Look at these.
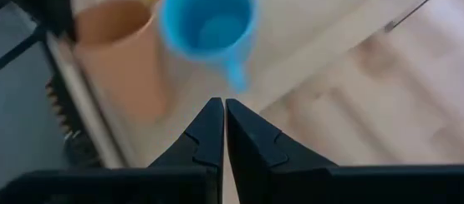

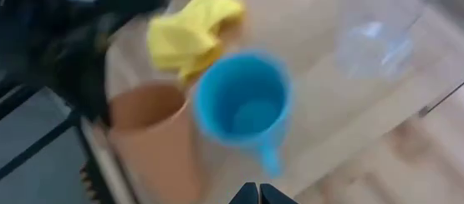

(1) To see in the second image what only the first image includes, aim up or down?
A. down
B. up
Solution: A
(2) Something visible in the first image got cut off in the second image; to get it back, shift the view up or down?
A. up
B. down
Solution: B
